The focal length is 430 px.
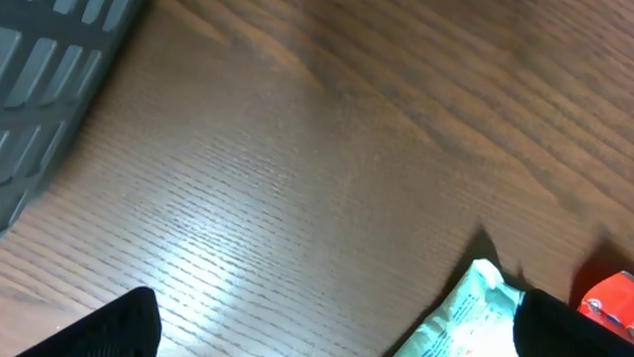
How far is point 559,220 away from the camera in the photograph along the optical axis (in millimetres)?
266

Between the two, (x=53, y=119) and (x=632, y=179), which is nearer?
(x=53, y=119)

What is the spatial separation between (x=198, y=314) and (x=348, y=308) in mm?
92

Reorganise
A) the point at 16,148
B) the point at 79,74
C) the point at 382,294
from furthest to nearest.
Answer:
the point at 382,294
the point at 79,74
the point at 16,148

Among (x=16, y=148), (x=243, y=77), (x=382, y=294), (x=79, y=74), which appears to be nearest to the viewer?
(x=16, y=148)

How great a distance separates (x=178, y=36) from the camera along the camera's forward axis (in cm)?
24.3

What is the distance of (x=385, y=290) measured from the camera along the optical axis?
0.269 metres

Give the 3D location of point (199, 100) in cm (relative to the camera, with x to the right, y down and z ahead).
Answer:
(-6.8, -4.5, 24.8)

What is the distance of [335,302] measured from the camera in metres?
0.269

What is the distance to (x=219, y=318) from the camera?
10.56 inches

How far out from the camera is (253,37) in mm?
244

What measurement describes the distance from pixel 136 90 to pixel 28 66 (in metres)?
0.103

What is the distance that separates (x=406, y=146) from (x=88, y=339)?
20.9 cm

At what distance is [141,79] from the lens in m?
0.246

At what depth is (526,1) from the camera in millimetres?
245

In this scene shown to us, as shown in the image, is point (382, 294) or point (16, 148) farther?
point (382, 294)

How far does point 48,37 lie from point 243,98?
4.48 inches

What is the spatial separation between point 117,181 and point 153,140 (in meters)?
0.032

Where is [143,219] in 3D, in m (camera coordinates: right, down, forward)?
(-0.103, 0.024, 0.258)

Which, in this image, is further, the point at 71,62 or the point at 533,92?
the point at 533,92

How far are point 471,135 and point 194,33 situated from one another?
17.3 cm

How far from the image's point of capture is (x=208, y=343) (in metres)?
0.270

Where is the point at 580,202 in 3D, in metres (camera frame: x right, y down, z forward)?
(0.167, 0.015, 0.264)
